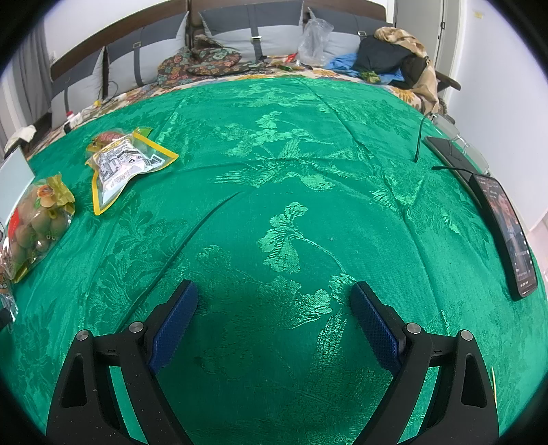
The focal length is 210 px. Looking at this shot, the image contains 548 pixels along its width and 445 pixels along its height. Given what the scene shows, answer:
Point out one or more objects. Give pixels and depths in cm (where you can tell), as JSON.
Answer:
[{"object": "yellow-edged pack", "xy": [123, 167], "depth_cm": 16.9}, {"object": "plastic bag", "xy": [313, 38]}]

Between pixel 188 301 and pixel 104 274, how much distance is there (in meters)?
0.087

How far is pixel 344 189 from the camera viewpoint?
0.550 ft

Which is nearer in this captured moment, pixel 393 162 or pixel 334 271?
pixel 334 271

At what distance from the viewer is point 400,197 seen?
6.38 inches

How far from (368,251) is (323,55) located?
1198 millimetres

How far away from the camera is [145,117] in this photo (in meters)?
0.301

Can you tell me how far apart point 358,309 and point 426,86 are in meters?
1.137

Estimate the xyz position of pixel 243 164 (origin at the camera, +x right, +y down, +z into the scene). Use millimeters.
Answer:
(-26, -57, 188)

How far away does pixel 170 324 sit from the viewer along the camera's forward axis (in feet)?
0.249

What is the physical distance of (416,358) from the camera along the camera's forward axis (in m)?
0.048

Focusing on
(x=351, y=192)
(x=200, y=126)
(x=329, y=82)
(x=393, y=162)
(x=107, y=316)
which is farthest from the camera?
(x=329, y=82)

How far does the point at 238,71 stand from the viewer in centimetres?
70.3

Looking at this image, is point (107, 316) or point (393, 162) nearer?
point (107, 316)

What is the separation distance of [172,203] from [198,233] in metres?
0.043

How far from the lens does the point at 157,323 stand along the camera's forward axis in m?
0.071

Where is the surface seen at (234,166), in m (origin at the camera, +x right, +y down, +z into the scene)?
(-0.034, -0.055, 0.187)

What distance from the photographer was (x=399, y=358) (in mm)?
54
